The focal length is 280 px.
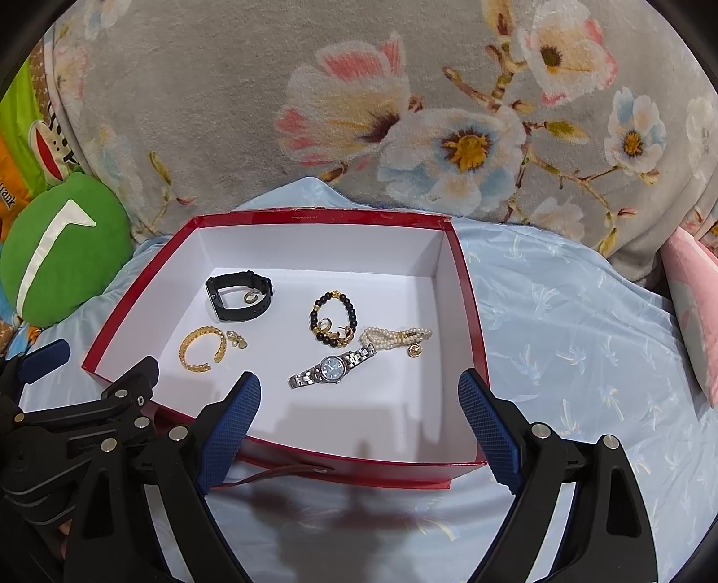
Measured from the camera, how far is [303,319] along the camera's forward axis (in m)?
0.303

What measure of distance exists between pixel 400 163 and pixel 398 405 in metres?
0.310

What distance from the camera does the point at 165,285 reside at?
276 mm

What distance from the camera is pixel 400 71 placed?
0.794ft

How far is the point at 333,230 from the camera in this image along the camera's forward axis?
12.49 inches

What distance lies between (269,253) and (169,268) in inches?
5.33

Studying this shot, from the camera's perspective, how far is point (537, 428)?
6.8 cm

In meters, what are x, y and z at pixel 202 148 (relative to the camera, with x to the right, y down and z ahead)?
(-0.237, -0.229, 0.319)

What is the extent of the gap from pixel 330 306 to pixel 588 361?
338 millimetres

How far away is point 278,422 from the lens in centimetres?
22.3

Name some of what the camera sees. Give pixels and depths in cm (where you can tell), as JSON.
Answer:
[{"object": "green cushion", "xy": [59, 250]}, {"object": "pale blue bedcover", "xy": [584, 341], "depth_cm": 28.1}, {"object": "black bead bracelet", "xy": [334, 319]}, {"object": "pearl bracelet", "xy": [398, 335]}, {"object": "red box", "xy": [466, 288], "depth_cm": 20.9}, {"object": "black watch", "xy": [238, 296], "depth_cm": 32.9}]

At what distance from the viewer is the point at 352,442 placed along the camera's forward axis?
212 millimetres

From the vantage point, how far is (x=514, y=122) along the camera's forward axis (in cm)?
27.2

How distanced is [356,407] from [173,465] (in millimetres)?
193

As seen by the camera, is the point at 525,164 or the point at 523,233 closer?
the point at 525,164

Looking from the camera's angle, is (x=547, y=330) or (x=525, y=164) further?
(x=525, y=164)

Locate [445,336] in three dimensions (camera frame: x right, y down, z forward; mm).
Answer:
(81, 33, 257)

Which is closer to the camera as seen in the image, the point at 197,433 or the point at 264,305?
the point at 197,433
